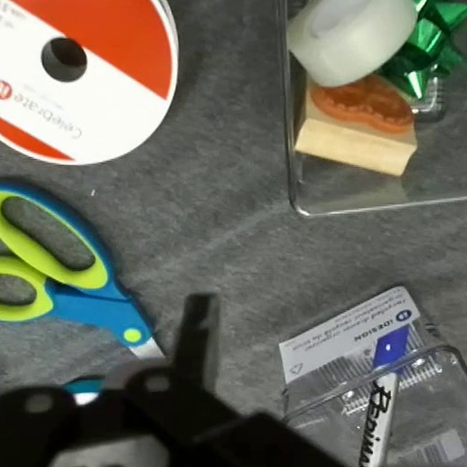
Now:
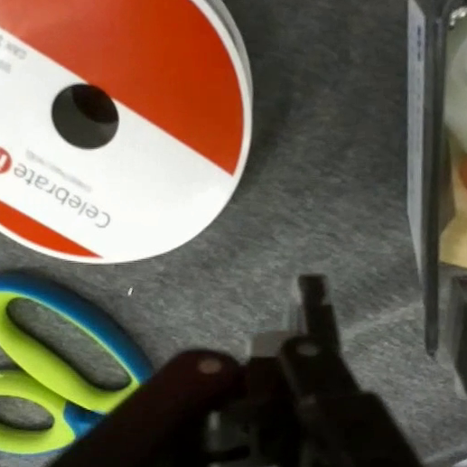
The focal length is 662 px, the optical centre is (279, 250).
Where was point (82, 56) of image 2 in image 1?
[62, 19]
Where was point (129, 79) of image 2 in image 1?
[94, 35]
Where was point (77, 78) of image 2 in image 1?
[59, 33]
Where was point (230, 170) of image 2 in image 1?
[164, 97]
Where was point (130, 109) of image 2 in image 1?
[95, 55]
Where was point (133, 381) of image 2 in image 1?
[96, 262]
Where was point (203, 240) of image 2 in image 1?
[145, 153]
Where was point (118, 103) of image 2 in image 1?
[87, 51]
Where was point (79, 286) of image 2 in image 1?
[54, 189]
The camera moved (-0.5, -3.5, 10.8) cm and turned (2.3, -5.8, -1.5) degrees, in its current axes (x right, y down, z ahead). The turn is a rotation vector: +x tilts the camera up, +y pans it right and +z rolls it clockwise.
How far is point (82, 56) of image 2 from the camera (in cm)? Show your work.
Match in image 1: (62, 19)
Lens distortion: small
Without the rotation = (62, 19) rotated by (-2.3, 5.8, 1.5) degrees = (142, 50)
Disparity in x = 142 - 82 = 60 px
Pixels from centre = 142 - 279 = -137 px
Depth = (focal length * move right - pixels from centre * move ahead) / disparity = (662 * (-0.5) - (-137) * 10.8) / 60 = (-331 - (-1479.6)) / 60 = 1148.6 / 60 = 19.1 cm
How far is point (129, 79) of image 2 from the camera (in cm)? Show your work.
Match in image 1: (94, 35)
Lens distortion: small
Without the rotation = (94, 35) rotated by (-2.3, 5.8, 1.5) degrees = (171, 65)
Disparity in x = 171 - 129 = 42 px
Pixels from centre = 171 - 279 = -108 px
Depth = (focal length * move right - pixels from centre * move ahead) / disparity = (662 * (-0.5) - (-108) * 10.8) / 42 = (-331 - (-1166.4)) / 42 = 835.4 / 42 = 19.9 cm
